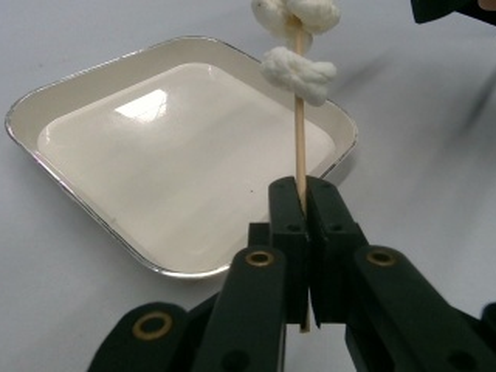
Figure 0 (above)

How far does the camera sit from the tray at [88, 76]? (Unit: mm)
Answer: 203 mm.
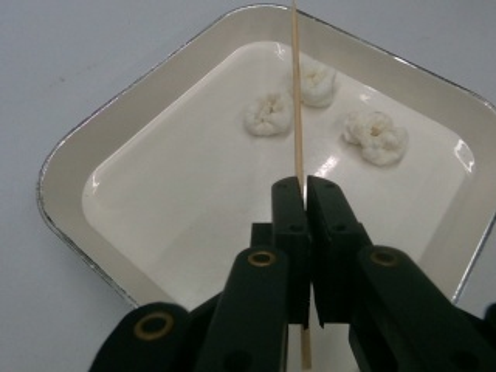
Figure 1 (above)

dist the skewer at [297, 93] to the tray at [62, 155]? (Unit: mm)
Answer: 103 mm.
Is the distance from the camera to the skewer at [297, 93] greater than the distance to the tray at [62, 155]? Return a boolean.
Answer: True
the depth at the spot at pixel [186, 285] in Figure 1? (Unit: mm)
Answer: 123 mm.
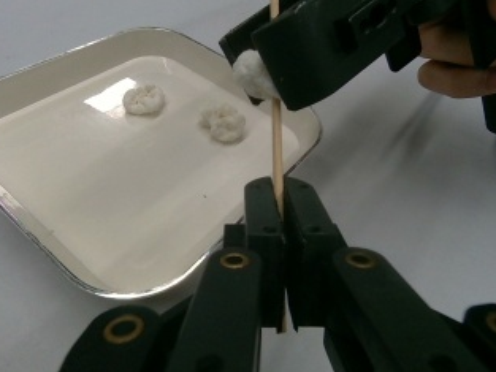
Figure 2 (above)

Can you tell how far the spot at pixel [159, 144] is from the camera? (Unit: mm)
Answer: 184 mm.
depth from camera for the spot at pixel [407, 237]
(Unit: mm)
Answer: 170 mm.
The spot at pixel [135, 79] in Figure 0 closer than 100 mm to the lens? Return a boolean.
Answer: False
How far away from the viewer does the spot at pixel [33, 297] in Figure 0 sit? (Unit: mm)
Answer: 133 mm.
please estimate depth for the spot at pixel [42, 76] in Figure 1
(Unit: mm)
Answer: 180 mm.
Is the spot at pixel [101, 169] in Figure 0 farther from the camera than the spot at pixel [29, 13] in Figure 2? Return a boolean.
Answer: False
